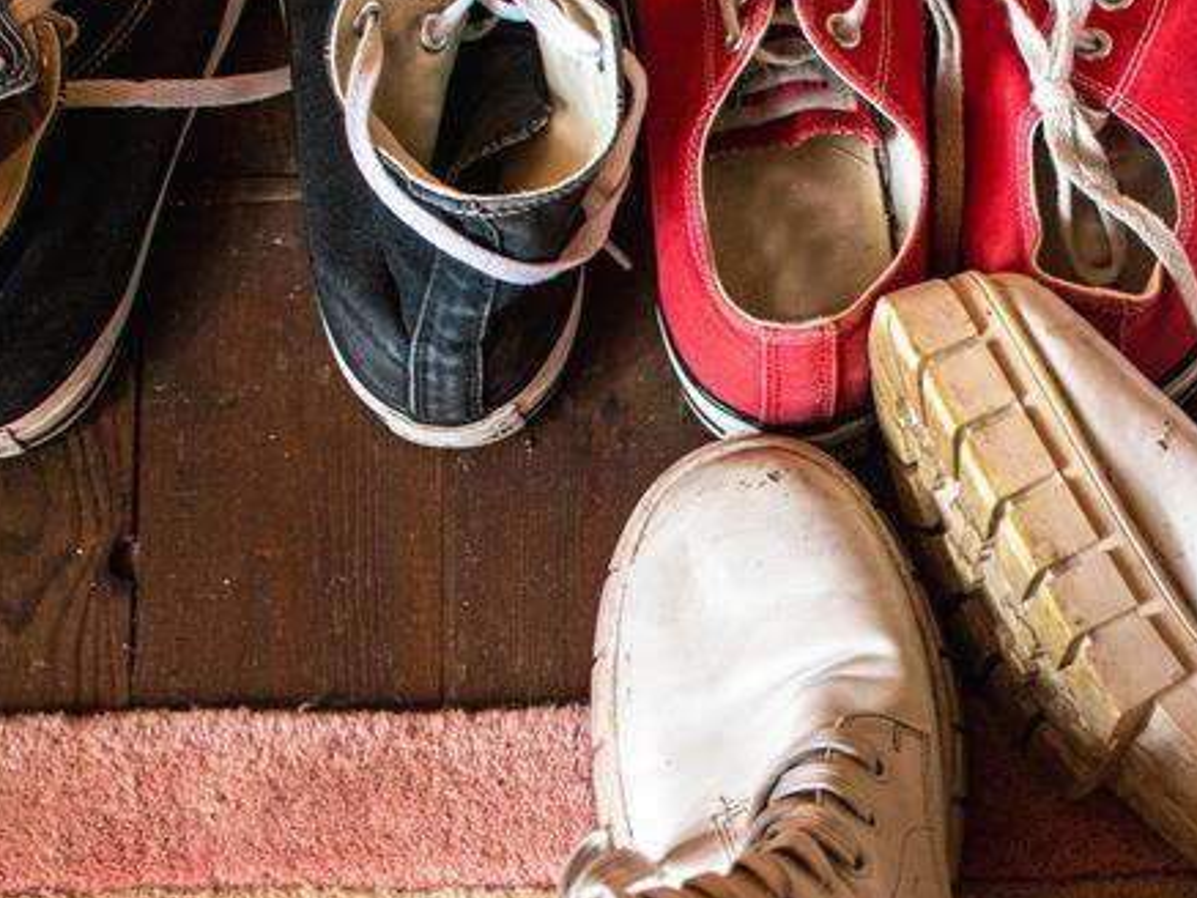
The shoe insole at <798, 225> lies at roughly 80.9 cm from the camera.
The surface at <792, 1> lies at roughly 78.8 cm from the camera.
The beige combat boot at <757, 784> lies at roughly 74.9 cm from the camera.
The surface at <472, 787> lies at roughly 79.8 cm from the camera.
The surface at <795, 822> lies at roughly 71.5 cm from the camera.
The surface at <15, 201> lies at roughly 78.5 cm from the camera.
